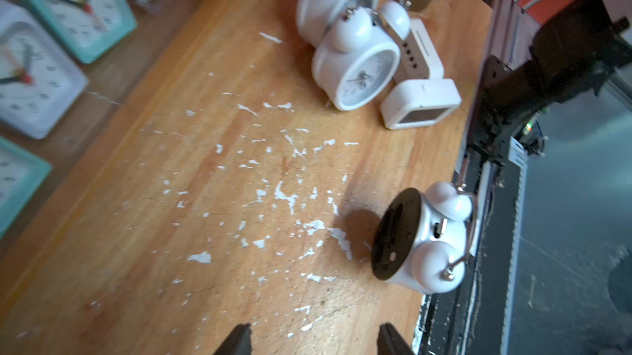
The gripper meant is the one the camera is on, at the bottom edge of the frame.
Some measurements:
Q1. Which horizontal and vertical shift centers the end effector on the teal clock near (x=88, y=24) in cm?
A1. 17.9 centimeters to the left, then 12.2 centimeters up

Q2. How far forward is the teal clock near (x=88, y=24), measured from the fingertips along where the gripper points in cm?
A2. 16.5 centimeters

